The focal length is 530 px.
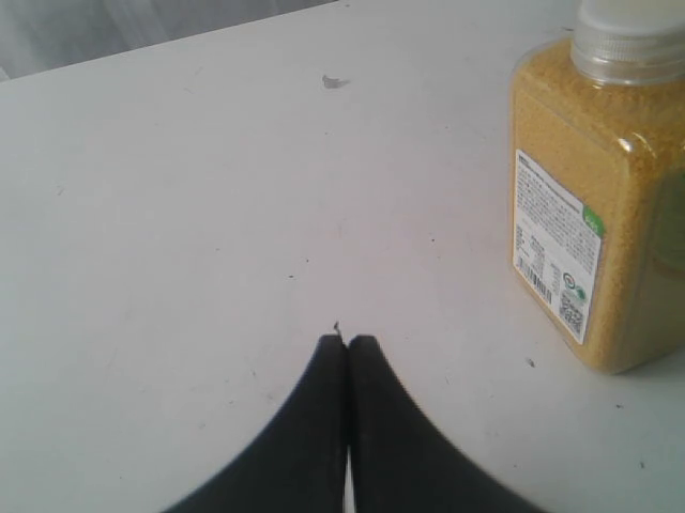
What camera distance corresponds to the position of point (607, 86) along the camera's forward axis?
193 mm

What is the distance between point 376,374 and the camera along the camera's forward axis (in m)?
0.098

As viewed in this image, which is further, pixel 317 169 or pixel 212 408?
pixel 317 169

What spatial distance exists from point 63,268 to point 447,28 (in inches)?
17.44

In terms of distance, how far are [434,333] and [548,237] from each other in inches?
3.17

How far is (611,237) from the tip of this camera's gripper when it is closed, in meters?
0.128

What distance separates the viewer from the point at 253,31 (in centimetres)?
68.0

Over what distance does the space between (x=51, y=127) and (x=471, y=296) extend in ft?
1.673

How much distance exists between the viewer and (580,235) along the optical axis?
21.7 centimetres

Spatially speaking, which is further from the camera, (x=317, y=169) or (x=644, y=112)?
(x=317, y=169)

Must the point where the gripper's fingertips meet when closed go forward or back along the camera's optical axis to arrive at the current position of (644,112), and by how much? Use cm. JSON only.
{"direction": "forward", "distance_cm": 6.1}

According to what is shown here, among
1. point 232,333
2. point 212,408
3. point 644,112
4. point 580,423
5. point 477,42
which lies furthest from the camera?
point 477,42

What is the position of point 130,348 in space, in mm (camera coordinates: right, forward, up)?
(-127, 321, -70)

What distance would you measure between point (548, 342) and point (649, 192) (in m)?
0.114

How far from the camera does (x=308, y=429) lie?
78mm

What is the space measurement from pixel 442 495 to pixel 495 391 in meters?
0.205

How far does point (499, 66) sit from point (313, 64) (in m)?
0.200

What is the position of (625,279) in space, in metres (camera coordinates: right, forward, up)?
(0.110, 0.205, -0.018)

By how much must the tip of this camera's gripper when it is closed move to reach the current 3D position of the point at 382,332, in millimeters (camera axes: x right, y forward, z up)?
(22, 172, -24)

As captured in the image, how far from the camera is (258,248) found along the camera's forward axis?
14.57 inches

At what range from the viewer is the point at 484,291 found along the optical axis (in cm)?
30.0

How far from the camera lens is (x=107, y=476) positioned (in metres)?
0.259

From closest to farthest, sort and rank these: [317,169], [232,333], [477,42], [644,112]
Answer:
[644,112] → [232,333] → [317,169] → [477,42]

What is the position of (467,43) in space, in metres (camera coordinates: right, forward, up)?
(0.128, 0.537, 0.192)

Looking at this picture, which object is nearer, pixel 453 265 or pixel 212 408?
pixel 212 408

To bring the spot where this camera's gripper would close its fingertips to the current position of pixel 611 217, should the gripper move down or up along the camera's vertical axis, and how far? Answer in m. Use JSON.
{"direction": "up", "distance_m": 0.037}

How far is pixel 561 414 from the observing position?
238 mm
